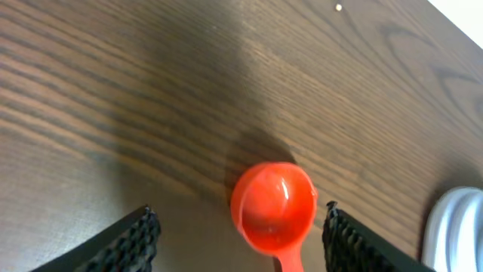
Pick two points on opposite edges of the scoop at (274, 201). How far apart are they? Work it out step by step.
Actual span ≈ 6.5 cm
Endpoints: (263, 253), (283, 163)
Span in the image = √((283 - 263)² + (253 - 163)²) = 92 px
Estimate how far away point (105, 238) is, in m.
0.07
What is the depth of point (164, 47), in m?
0.19
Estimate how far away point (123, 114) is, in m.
0.17
